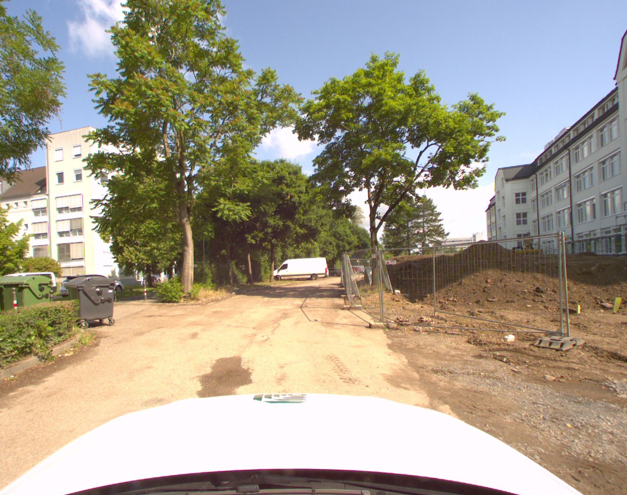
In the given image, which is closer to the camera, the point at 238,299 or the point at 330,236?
the point at 238,299

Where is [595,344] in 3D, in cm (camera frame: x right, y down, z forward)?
(486, 170, 628)

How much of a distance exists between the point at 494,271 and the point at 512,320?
4522 millimetres

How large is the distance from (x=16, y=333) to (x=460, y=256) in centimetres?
1441

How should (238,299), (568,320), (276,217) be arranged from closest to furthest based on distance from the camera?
(568,320) → (238,299) → (276,217)

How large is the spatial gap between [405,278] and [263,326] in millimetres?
12948

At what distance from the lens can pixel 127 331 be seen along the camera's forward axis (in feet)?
26.5

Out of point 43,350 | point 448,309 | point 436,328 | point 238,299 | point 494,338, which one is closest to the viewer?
point 43,350

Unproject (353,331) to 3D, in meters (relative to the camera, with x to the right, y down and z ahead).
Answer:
(0.88, 1.96, 7.81)

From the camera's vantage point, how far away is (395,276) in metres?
20.5

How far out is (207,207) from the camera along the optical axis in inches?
745

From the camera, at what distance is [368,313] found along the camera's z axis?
10.5m

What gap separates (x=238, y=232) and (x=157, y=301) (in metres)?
12.0

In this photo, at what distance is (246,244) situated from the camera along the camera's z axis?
28.0 meters

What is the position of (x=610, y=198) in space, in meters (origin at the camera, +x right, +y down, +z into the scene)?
(33.18, -5.27, 42.03)

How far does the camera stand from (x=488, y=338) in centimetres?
651

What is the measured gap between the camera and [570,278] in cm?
1181

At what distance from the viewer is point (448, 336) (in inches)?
282

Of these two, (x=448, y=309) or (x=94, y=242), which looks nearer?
(x=448, y=309)

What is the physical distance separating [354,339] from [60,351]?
18.9 ft

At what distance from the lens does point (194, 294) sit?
48.4 feet

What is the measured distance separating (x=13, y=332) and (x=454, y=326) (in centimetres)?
874

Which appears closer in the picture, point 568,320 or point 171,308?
point 568,320
